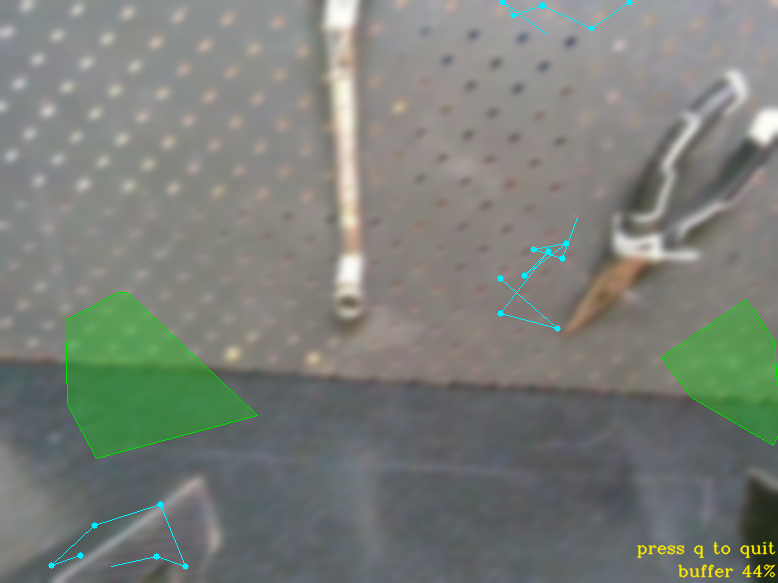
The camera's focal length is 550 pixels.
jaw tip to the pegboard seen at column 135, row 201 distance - 31 cm
